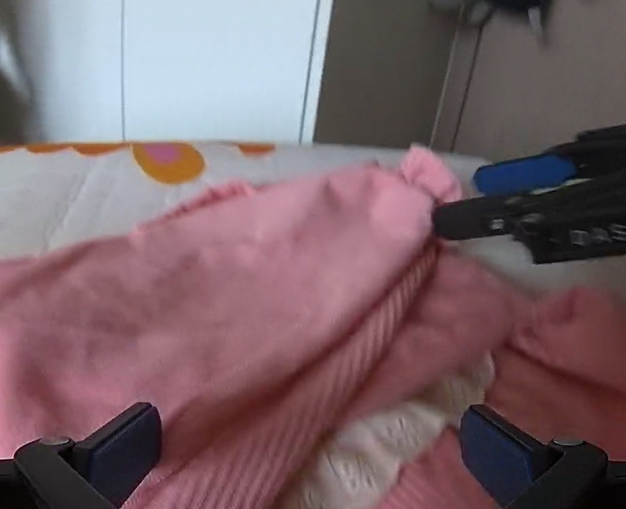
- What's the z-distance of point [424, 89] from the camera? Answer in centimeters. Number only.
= 105.3
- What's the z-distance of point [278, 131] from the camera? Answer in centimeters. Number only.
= 77.1
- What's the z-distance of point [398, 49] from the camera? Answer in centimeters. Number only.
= 86.4
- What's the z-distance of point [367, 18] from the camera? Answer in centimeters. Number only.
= 73.4
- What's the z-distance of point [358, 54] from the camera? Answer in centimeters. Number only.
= 76.0
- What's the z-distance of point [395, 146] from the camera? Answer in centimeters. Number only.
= 103.6
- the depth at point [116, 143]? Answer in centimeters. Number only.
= 36.2
